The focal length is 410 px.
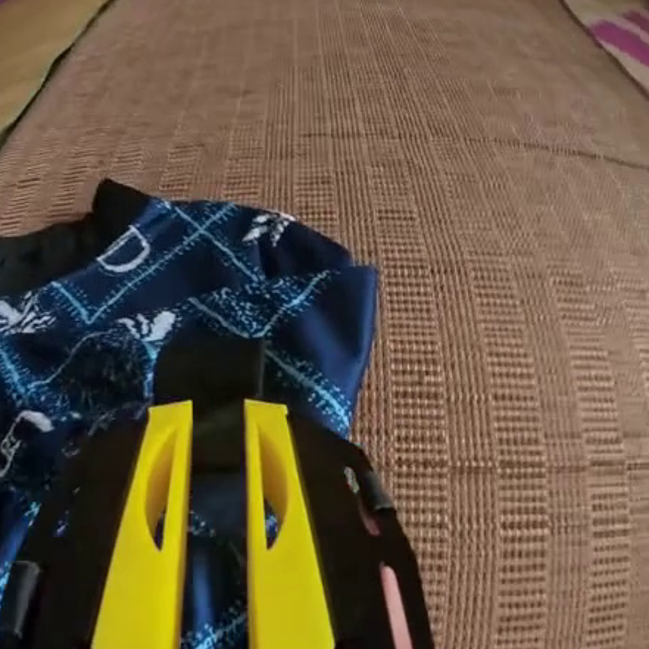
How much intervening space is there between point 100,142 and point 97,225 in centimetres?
14.3

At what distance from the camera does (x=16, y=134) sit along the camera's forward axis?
1.359ft

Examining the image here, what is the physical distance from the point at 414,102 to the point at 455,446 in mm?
330

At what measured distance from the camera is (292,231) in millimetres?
285

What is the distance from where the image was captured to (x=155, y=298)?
0.269 meters

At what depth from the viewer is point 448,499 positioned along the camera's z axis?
211 mm

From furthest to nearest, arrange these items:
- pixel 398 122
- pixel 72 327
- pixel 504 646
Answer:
pixel 398 122, pixel 72 327, pixel 504 646

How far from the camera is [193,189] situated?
0.332 m

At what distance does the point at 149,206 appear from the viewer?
30.8cm

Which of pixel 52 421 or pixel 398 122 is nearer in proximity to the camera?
pixel 52 421

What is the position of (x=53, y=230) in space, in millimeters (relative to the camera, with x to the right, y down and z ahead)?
(-231, -94, 313)

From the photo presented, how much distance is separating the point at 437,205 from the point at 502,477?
0.200 metres

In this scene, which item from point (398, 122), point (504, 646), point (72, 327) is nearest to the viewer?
point (504, 646)

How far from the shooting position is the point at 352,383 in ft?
0.742

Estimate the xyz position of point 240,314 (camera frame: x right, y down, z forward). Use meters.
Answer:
(-0.051, -0.007, 0.252)

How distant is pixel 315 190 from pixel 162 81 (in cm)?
27.7

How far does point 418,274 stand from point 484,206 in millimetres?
95

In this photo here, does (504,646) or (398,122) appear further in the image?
(398,122)

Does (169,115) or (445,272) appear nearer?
(445,272)

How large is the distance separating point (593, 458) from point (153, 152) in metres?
0.425

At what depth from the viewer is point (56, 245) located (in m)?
0.302

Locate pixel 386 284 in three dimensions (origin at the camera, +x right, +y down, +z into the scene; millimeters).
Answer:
(41, -27, 280)

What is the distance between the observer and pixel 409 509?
0.685 feet
